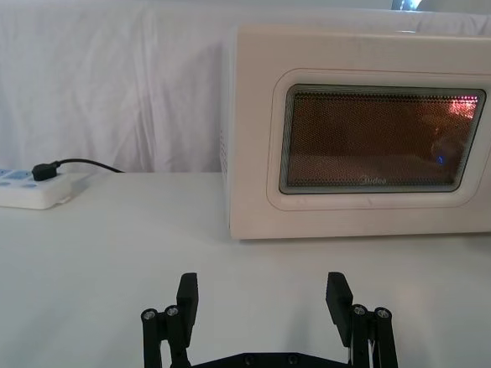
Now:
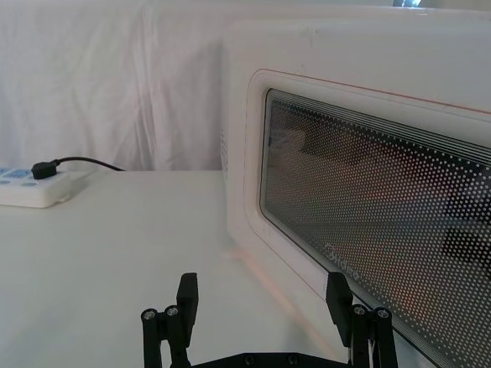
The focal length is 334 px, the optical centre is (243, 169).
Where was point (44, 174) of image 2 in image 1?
[44, 176]
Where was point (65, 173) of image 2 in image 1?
[65, 174]
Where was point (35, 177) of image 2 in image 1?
[35, 178]
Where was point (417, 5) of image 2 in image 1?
[416, 7]
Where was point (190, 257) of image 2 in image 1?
[190, 259]
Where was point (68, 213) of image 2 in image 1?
[68, 214]
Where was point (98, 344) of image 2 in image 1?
[98, 344]
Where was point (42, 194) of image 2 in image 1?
[42, 196]
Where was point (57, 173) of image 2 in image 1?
[57, 174]
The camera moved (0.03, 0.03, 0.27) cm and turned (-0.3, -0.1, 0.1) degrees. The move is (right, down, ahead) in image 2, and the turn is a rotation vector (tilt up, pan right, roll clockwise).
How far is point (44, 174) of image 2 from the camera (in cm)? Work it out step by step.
In image 1: (44, 176)
Lens distortion: small
Corrected for the turn = (44, 176) rotated by (0.3, 0.1, -0.1) degrees = (45, 175)
Parallax in x = 45 − 44 = 1 px, too small to triangulate
Depth ≈ 50.3 cm
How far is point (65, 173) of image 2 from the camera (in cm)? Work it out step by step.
In image 1: (65, 174)
Lens distortion: small
Corrected for the turn = (65, 174) rotated by (0.3, 0.1, -0.1) degrees = (66, 173)
Parallax in x = 66 − 65 = 1 px, too small to triangulate
Depth ≈ 52.7 cm
